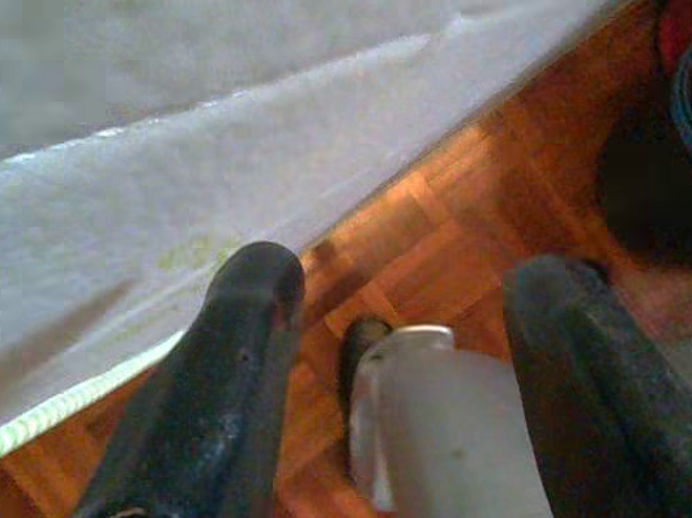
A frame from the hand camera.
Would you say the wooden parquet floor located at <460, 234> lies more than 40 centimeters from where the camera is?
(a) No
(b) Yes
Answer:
(b)
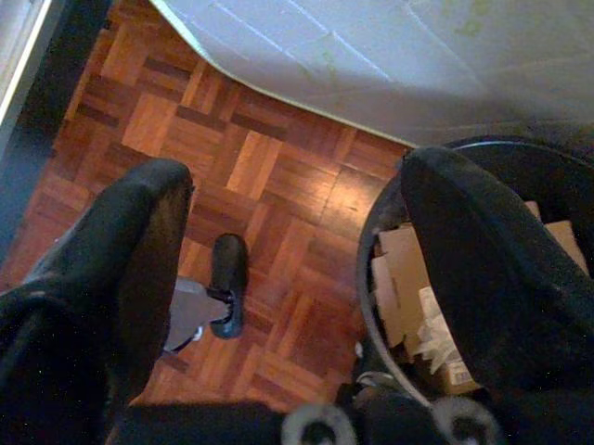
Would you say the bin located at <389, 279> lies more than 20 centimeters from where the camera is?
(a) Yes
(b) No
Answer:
(a)
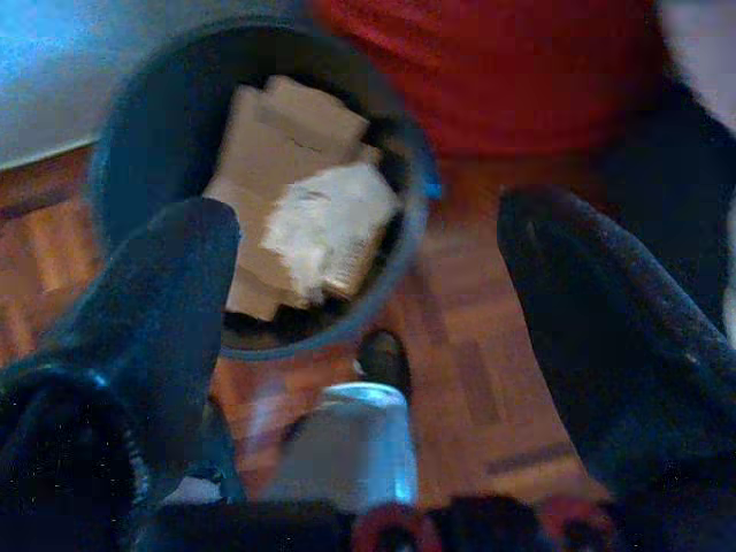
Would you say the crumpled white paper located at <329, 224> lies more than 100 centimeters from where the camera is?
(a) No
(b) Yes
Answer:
(a)
